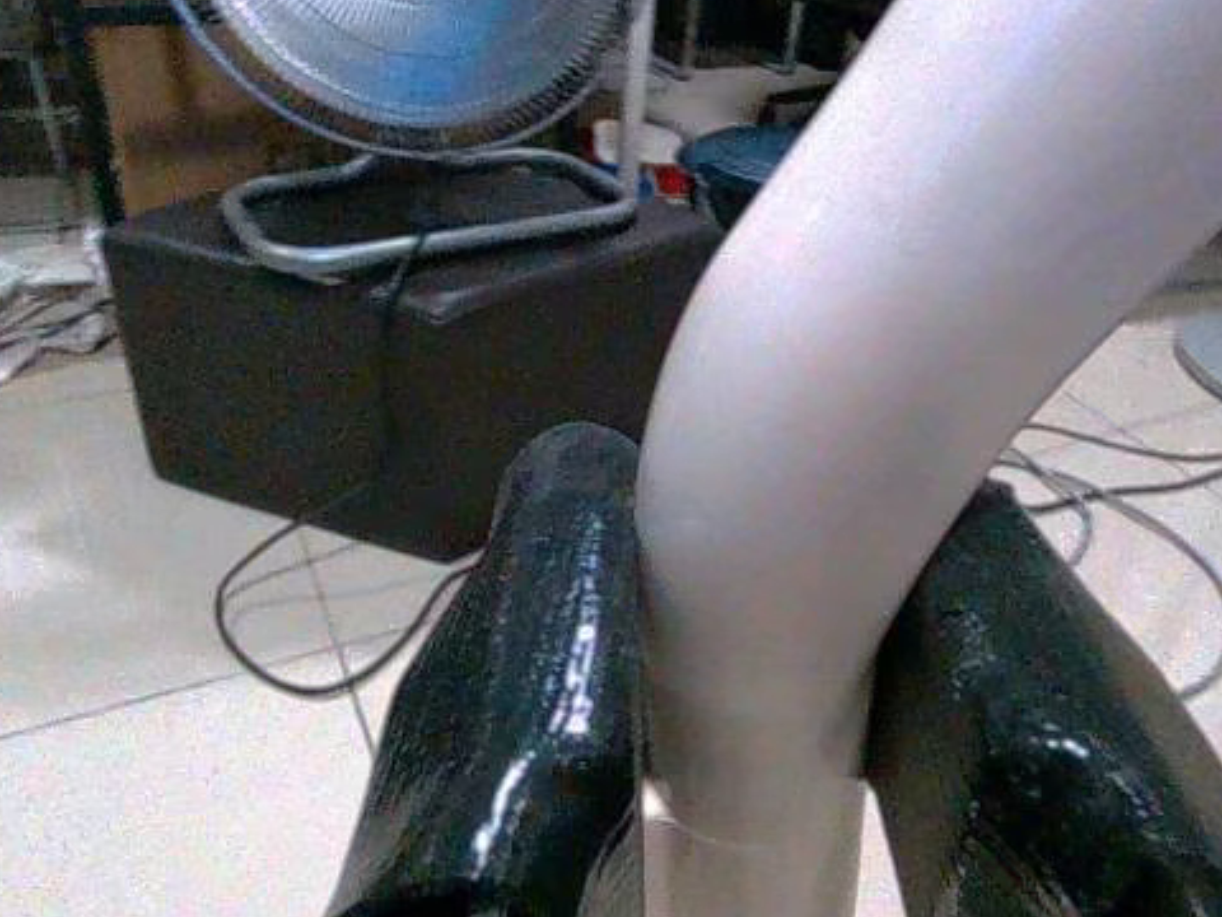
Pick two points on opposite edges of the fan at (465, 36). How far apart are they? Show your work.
Actual size ~ 35.5 cm
Opposite edges: (197, 36), (622, 36)
Apparent size = 622 - 197 = 425 px
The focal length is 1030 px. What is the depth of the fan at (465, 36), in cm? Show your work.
Distance = focal length * actual size / apparent size = 1030 * 35.5 / 425 = 86.0 cm
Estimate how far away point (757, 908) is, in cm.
9.0
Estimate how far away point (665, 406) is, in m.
0.072
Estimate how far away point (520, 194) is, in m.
1.023
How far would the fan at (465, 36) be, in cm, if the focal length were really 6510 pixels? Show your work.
Distance = focal length * actual size / apparent size = 6510 * 35.5 / 425 = 543.8 cm
